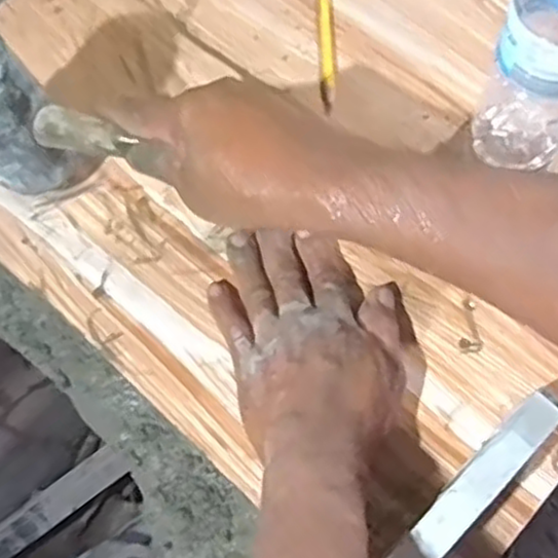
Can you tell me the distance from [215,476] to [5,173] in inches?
9.19

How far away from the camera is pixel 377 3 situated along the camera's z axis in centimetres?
59.0

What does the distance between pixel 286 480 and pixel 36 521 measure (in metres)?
0.949

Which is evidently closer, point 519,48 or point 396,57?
point 519,48

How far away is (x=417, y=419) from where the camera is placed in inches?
18.52

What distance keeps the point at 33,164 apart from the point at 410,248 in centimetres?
26.2

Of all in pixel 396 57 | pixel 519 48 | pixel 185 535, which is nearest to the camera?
pixel 519 48

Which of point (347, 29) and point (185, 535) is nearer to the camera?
point (185, 535)

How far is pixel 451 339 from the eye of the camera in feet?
1.600

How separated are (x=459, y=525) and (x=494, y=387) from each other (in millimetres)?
110

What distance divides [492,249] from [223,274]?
0.238 metres

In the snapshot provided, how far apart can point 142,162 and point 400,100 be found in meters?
0.211

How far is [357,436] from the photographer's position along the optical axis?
0.416 metres

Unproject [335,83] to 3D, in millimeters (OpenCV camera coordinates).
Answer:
(44, -144, 564)

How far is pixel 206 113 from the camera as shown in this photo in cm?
40.1

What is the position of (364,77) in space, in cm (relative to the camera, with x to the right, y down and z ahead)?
(6.6, -15.0, 56.6)

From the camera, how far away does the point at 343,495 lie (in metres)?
0.384

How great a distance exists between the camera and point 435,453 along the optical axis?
46.1 centimetres

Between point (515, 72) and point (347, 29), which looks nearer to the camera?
point (515, 72)

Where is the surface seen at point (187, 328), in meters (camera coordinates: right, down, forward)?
(-0.060, 0.034, 0.506)

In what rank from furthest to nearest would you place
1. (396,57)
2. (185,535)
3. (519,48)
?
(396,57) → (185,535) → (519,48)

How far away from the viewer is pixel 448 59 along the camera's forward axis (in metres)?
0.567

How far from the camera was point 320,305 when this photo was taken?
0.482 meters
